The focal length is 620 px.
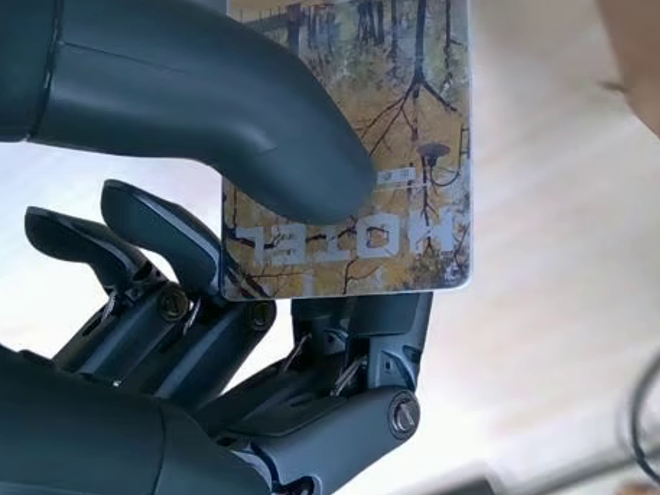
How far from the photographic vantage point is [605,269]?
0.272 meters

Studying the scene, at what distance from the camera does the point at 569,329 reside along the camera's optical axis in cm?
29.2

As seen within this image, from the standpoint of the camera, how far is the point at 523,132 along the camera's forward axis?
233 mm

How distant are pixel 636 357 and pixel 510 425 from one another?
74 mm

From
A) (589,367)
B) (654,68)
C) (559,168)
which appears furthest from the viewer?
(589,367)

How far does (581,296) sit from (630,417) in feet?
0.320

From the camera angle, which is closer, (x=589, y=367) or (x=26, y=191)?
(x=26, y=191)

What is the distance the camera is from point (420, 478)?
348 millimetres

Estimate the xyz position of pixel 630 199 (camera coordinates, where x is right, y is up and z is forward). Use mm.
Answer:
(125, 20, 253)

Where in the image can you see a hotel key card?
(351, 114)

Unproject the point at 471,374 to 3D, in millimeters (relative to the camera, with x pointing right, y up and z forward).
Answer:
(71, -63, 304)

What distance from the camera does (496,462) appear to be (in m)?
0.344

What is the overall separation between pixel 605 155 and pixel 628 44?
5.5 centimetres

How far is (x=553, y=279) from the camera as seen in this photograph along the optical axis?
0.274 m

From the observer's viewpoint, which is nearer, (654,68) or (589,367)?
(654,68)

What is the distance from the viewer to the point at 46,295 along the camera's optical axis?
280 millimetres

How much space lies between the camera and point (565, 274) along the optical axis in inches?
10.74

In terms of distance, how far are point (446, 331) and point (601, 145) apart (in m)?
0.105
